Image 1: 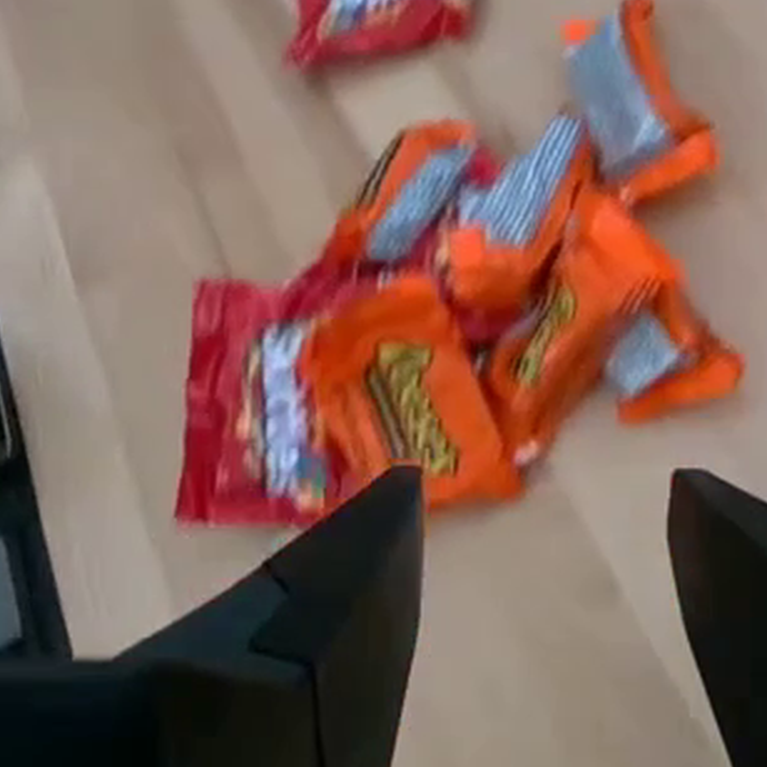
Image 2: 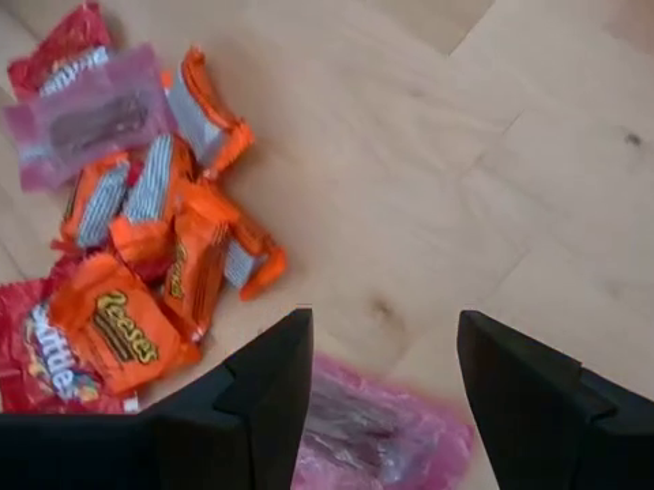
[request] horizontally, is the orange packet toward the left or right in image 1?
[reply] right
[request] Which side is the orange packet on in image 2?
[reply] left
